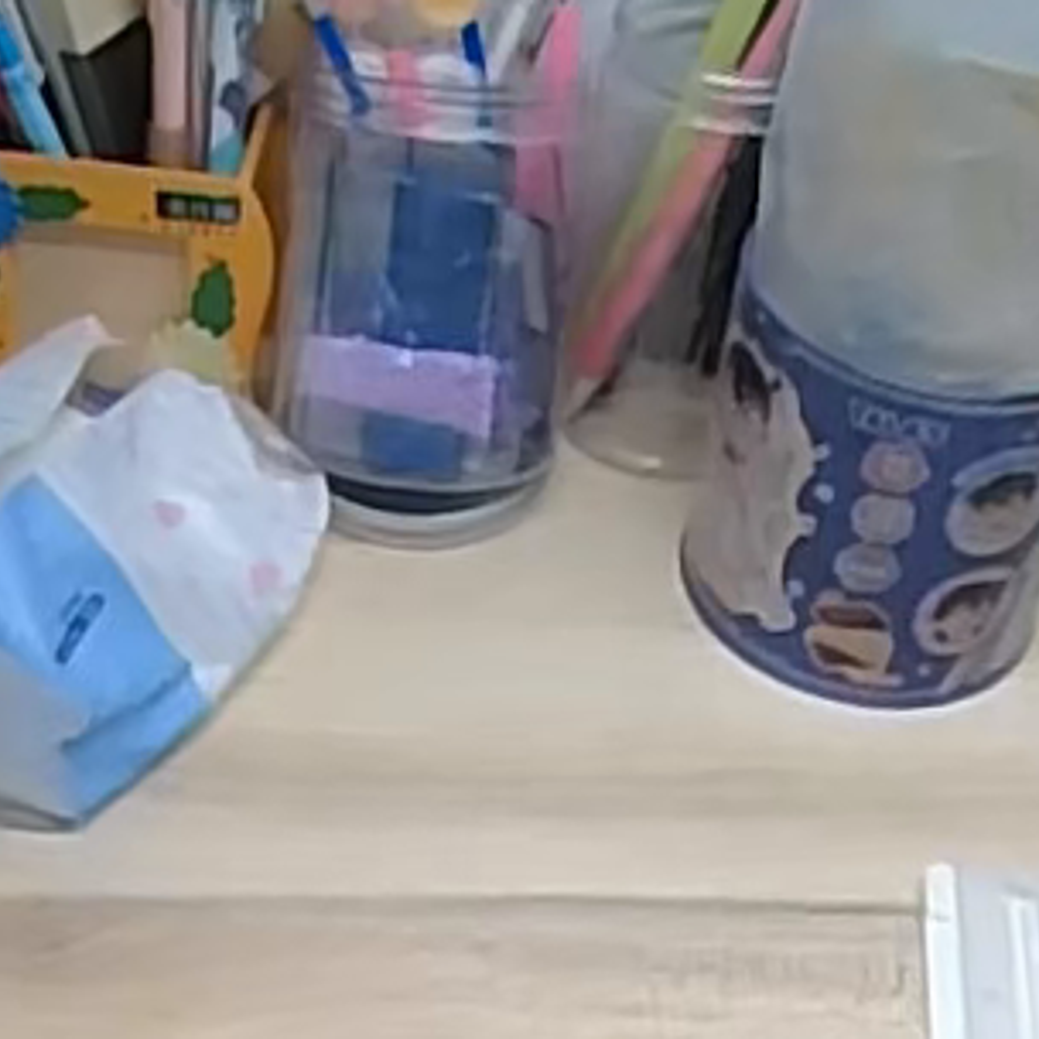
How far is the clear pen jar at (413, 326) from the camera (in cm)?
48.4
